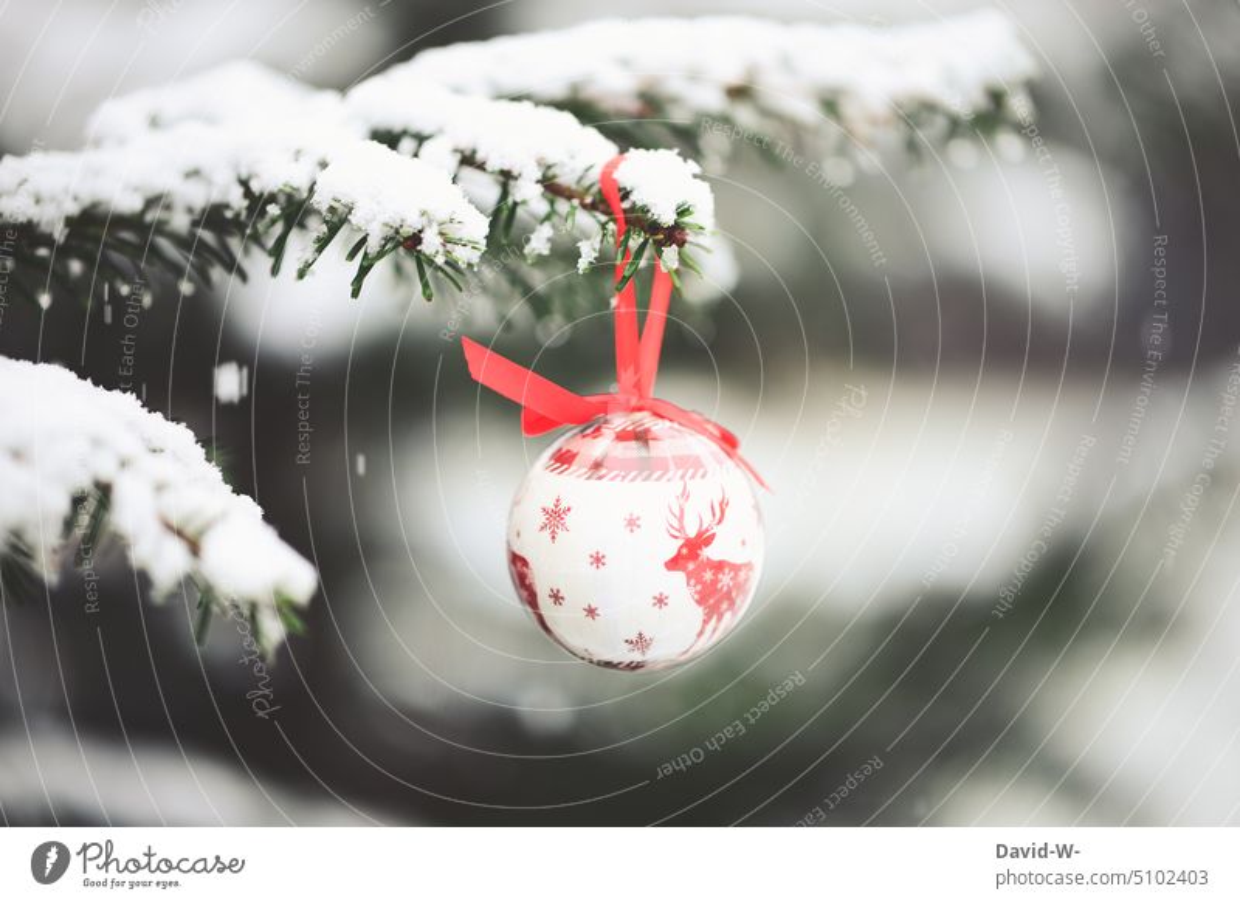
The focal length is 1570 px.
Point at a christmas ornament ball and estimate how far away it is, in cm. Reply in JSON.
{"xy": [636, 542], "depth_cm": 41.8}
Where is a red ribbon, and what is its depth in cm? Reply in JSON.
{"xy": [628, 363], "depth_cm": 44.9}
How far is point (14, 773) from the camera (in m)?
0.517
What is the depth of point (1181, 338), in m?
0.517
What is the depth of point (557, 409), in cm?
45.0
